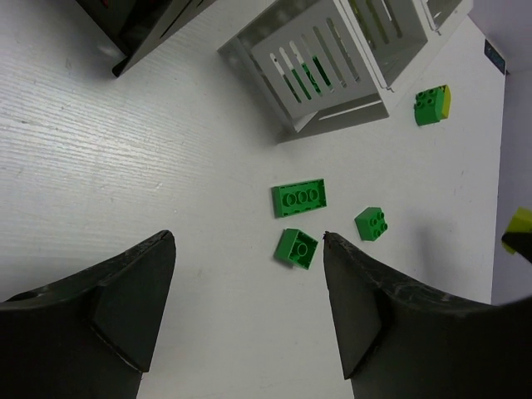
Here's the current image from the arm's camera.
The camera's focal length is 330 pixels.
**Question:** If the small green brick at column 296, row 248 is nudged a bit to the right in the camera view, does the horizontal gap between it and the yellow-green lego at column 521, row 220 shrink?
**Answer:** yes

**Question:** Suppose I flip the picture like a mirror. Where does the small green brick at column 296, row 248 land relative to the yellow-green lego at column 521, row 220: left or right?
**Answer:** right

